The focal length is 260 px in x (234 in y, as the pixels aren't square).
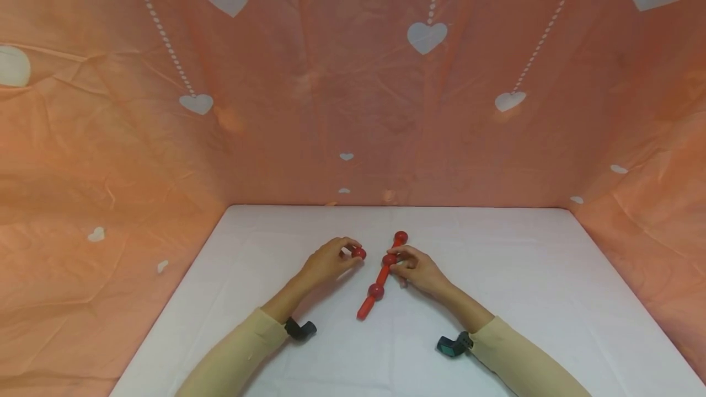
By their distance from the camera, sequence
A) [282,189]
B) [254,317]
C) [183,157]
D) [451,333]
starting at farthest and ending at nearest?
[282,189], [183,157], [451,333], [254,317]

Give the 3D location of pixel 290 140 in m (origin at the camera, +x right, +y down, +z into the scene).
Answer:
(-0.144, -0.138, 0.570)

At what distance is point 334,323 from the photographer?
52.7cm

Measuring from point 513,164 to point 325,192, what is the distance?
48.2cm

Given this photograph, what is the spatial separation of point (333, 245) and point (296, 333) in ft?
0.620

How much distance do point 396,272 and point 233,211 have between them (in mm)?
511

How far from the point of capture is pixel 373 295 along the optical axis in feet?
1.788

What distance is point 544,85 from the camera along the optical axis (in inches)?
19.23

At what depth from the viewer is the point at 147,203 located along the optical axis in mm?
529

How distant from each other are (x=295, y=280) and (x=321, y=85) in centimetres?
39.5

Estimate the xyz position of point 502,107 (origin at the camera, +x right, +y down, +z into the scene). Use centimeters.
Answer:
(29.2, -20.3, 52.6)

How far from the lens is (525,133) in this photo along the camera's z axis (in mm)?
571

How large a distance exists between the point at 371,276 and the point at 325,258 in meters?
0.155

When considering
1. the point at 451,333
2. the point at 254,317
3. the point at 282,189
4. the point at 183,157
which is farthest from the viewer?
the point at 282,189

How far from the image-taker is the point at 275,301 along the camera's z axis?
1.490ft

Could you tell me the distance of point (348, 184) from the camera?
0.682 metres

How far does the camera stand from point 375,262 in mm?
638

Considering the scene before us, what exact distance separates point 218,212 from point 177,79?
1.305ft

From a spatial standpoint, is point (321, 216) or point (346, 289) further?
point (321, 216)

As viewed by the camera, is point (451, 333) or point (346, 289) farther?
point (346, 289)

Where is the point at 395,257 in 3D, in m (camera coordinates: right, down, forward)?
(0.093, 0.157, 0.619)

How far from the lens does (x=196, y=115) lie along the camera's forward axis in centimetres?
52.3

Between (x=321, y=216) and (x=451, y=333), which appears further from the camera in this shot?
(x=321, y=216)
